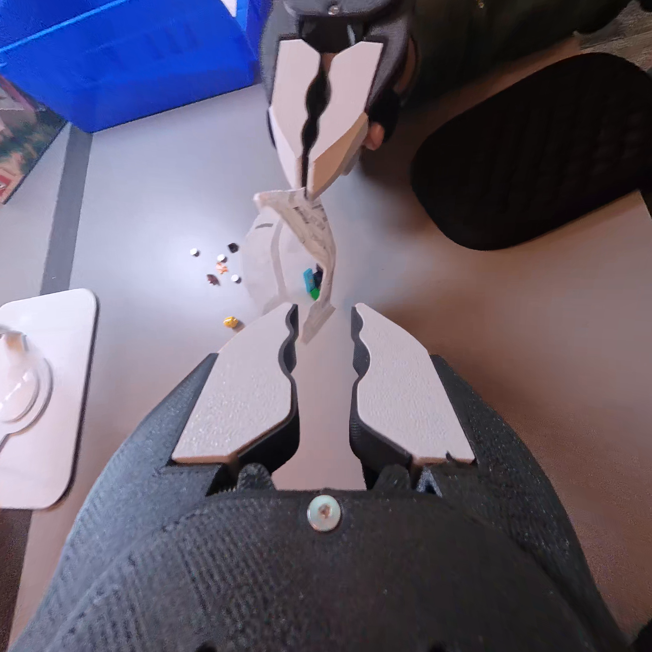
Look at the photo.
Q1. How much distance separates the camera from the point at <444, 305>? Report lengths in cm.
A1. 22.2 cm.

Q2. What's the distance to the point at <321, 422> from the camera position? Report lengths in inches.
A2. The point at <321, 422> sits about 8.8 in away.

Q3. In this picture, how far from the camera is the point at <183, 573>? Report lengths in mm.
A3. 43 mm.

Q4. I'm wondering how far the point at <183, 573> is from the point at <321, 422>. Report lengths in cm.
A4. Approximately 18.7 cm.

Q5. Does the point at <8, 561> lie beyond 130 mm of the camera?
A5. Yes

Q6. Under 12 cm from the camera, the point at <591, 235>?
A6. No

